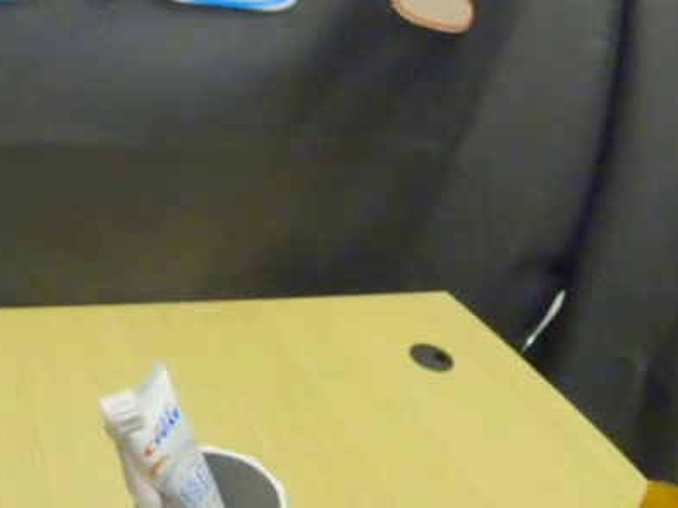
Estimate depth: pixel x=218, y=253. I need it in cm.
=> 72.3cm.
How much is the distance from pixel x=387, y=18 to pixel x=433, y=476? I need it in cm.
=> 61.8cm.
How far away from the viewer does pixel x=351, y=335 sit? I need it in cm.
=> 66.4cm.
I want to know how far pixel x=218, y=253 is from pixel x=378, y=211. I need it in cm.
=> 25.7cm.
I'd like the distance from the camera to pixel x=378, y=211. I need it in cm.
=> 83.3cm.
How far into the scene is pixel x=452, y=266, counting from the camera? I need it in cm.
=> 86.7cm.
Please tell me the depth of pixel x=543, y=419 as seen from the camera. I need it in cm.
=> 58.9cm.
